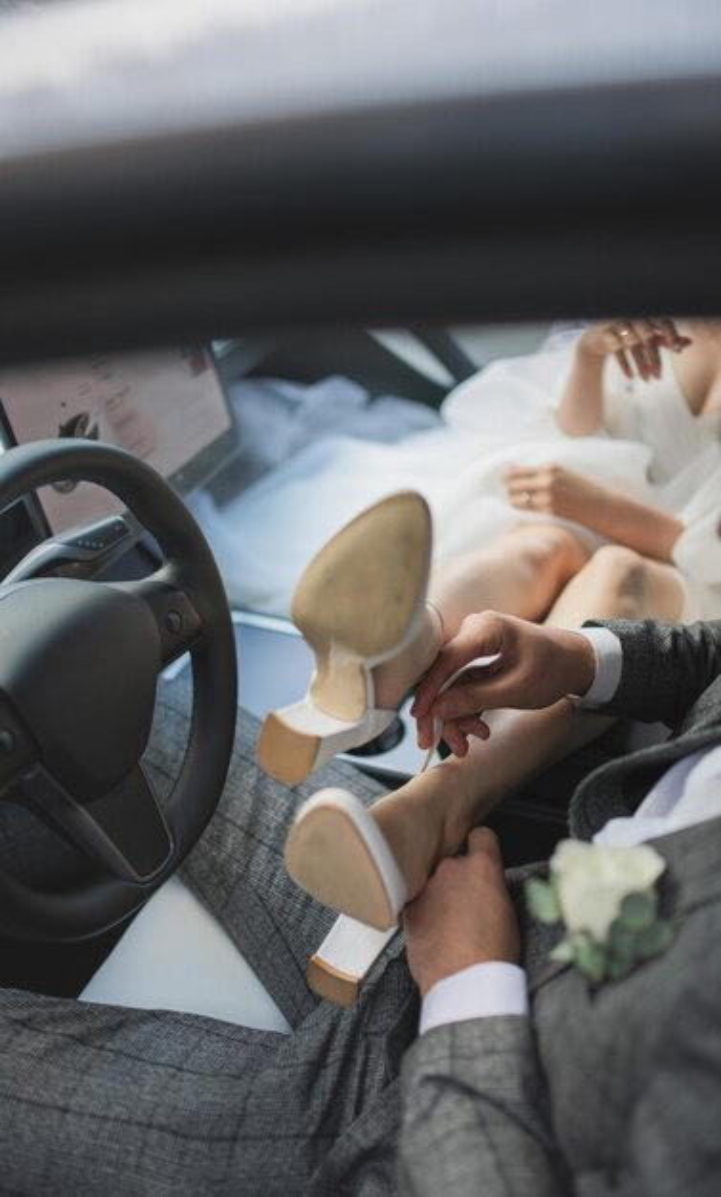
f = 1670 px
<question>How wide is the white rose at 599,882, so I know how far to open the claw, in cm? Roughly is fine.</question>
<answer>It measures about 7 cm.</answer>
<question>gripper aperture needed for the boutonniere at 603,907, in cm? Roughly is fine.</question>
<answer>That'd be about 9 cm.</answer>
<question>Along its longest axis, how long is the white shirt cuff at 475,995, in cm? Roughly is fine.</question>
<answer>It measures roughly 7 cm.</answer>
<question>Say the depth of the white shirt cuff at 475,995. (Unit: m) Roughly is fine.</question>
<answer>Around 1.15 m.</answer>
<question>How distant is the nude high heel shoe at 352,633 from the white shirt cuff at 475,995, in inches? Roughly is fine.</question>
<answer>roughly 10 in</answer>
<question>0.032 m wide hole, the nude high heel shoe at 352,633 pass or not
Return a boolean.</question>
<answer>false</answer>
